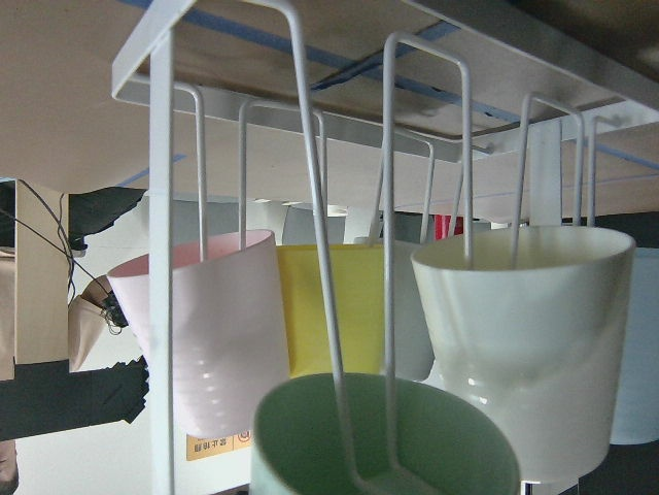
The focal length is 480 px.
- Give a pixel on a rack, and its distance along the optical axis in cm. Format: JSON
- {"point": [160, 258], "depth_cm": 15}
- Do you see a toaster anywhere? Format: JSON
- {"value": false}
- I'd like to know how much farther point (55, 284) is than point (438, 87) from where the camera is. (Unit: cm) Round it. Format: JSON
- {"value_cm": 80}
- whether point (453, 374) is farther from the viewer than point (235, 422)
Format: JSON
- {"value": false}
